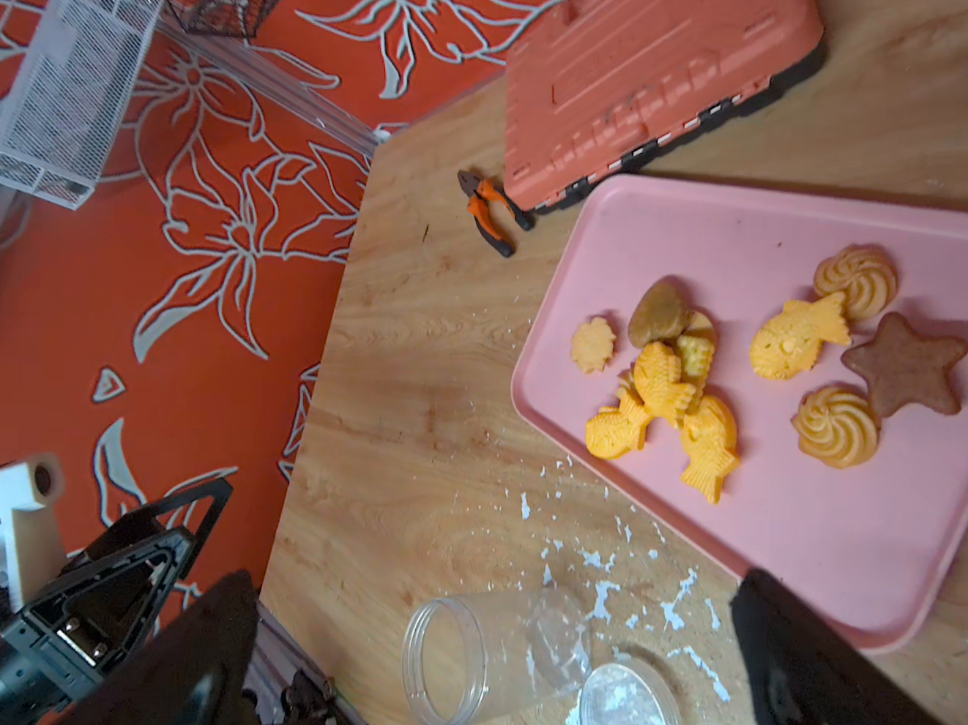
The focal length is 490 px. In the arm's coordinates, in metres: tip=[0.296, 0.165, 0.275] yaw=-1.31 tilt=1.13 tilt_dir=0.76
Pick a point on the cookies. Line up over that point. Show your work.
Cookies: at (789, 345)
Where the gripper would land: (850, 588)
Offset right in the image ≈ 0.004 m
Offset up in the image ≈ 0.121 m
Image right, in the arm's axes = (cos(yaw), sin(yaw)) = (cos(-1.31), sin(-1.31)) = (0.258, -0.966)
Image up, in the arm's axes = (-sin(yaw), cos(yaw)) = (0.966, 0.258)
Move = offset right * image right + offset up * image up = 0.004 * (0.258, -0.966) + 0.121 * (0.966, 0.258) = (0.118, 0.027) m
Goal = tip + move = (0.296, 0.165) + (0.118, 0.027) = (0.414, 0.192) m
Distance to move = sqrt(0.118^2 + 0.027^2) = 0.121 m
Lined up before the move (within 0.02 m)? 0.121 >= 0.02, so no
